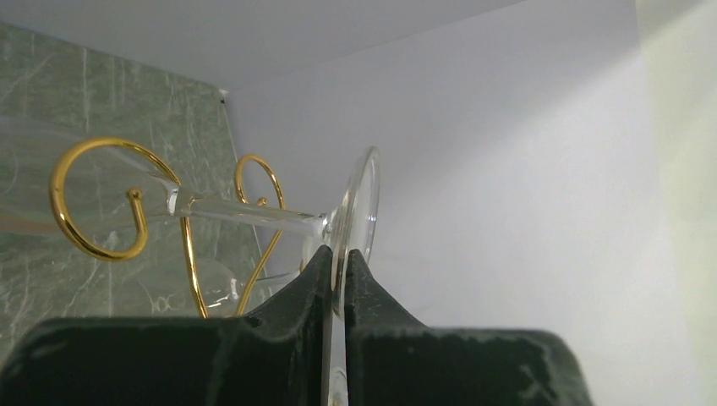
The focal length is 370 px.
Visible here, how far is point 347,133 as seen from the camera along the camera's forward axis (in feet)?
2.73

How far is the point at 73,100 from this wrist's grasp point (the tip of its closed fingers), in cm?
52.0

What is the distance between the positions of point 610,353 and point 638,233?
10.50 inches

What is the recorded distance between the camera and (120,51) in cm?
55.1

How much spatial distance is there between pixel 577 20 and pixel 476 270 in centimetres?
54.3

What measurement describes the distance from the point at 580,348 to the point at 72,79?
1038 mm

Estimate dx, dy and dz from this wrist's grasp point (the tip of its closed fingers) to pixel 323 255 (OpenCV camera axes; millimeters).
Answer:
(-5, -1, -27)

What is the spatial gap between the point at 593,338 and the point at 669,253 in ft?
0.76

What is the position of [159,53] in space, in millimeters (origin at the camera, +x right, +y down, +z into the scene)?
(-327, -250, 597)

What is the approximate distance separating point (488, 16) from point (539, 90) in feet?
0.60

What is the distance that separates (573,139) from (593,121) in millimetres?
50

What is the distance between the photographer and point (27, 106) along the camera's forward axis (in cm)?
42.2

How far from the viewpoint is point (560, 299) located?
784 mm

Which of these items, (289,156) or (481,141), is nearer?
(481,141)

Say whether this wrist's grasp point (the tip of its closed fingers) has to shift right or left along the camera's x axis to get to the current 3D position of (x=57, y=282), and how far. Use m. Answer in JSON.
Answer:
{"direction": "left", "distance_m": 0.340}

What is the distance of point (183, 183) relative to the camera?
0.65 meters

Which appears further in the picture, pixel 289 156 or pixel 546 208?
pixel 289 156

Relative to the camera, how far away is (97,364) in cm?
3.1

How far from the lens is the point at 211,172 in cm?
74.0

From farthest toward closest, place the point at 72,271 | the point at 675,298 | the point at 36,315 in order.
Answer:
the point at 675,298 → the point at 72,271 → the point at 36,315

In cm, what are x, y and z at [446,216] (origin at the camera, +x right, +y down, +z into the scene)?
(19.7, 2.4, 81.2)

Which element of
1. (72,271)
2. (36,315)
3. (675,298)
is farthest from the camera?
(675,298)

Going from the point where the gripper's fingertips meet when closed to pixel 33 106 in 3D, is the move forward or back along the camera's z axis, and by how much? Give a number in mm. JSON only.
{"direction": "forward", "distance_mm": 280}

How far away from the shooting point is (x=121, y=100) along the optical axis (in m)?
0.56

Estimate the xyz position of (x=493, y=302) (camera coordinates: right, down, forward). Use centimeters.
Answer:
(30.5, 21.7, 81.5)

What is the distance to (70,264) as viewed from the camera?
43.4 centimetres

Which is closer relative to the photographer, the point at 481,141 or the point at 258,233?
the point at 481,141
